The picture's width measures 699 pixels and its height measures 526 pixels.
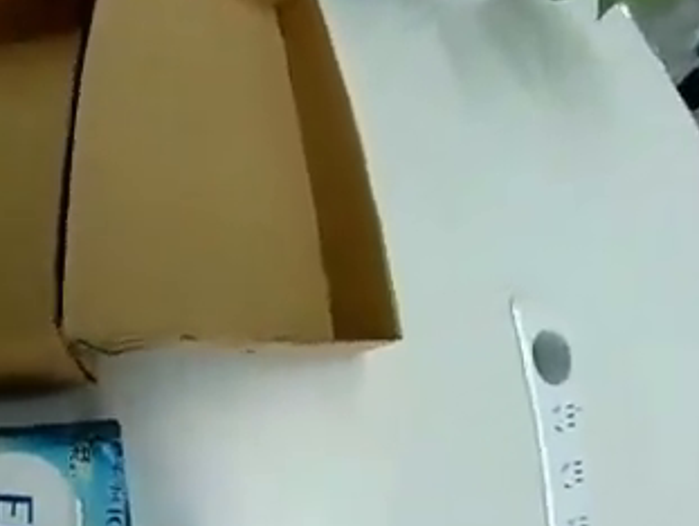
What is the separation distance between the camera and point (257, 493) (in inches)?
8.80

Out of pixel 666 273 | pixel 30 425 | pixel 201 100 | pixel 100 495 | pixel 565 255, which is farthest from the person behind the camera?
pixel 666 273

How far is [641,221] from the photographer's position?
0.453 m

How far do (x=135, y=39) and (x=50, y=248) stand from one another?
0.129 metres

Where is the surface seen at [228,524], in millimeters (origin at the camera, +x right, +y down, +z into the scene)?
(-60, 134, 211)

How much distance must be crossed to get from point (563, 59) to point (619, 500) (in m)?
0.504

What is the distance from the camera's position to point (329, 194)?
29.0 cm

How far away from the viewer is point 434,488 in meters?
0.258

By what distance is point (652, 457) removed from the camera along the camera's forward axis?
1.105 ft

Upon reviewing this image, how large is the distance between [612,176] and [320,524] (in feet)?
1.484

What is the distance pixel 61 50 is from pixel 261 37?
6.06 inches

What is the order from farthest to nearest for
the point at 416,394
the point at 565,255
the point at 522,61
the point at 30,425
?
the point at 522,61
the point at 565,255
the point at 416,394
the point at 30,425

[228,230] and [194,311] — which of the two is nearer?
[194,311]

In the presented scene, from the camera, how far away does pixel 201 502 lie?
0.694 feet

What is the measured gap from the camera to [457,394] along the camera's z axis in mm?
288

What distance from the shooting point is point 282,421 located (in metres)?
0.244

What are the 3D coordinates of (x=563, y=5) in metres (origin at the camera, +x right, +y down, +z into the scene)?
(0.355, -0.427, 0.635)

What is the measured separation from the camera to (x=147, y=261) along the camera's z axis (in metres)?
0.183

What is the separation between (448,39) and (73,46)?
0.348 m

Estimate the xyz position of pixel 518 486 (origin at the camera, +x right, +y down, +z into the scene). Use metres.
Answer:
(0.118, 0.142, 0.278)

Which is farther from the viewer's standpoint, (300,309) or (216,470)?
(300,309)

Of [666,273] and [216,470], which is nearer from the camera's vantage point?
[216,470]

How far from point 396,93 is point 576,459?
31.7 centimetres
